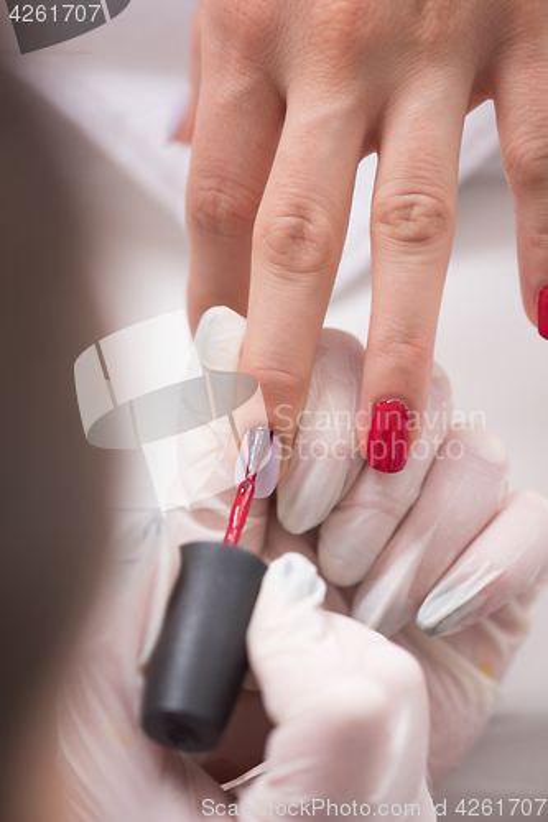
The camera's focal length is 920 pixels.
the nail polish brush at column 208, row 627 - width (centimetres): 1.4
